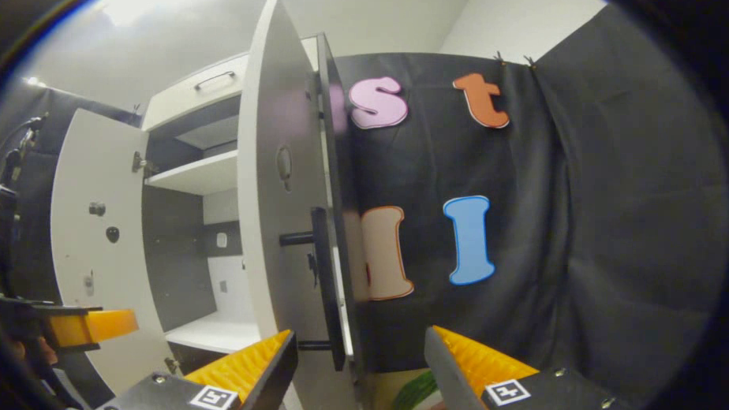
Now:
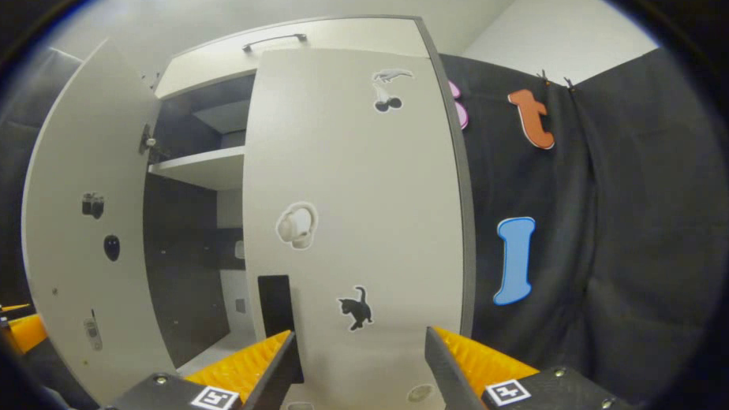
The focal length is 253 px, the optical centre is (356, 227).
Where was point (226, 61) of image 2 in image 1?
[187, 98]
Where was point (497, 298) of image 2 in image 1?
[454, 277]
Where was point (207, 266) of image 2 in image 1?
[196, 255]
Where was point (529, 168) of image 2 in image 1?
[480, 148]
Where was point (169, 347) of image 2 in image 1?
[161, 319]
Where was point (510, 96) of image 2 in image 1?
[455, 82]
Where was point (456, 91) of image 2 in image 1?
[396, 86]
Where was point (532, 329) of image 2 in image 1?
[503, 310]
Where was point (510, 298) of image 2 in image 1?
[470, 278]
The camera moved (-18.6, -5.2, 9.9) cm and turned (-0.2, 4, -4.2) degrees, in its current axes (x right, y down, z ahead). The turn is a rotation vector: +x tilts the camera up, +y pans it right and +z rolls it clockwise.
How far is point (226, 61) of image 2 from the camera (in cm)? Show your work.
In image 1: (187, 98)
Lens distortion: too large to triangulate
Depth: about 30.8 cm
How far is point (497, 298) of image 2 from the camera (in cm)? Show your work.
In image 1: (454, 277)
Lens distortion: too large to triangulate
Depth: about 66.5 cm
